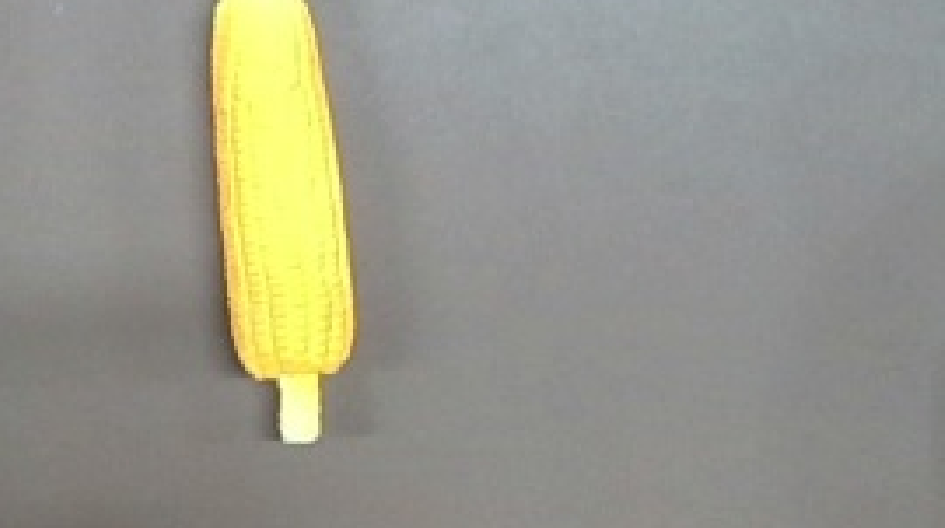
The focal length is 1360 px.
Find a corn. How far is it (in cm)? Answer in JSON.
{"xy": [288, 281], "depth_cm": 52.6}
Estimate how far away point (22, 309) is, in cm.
57.7
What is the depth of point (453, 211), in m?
0.57
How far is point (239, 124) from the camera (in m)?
0.52
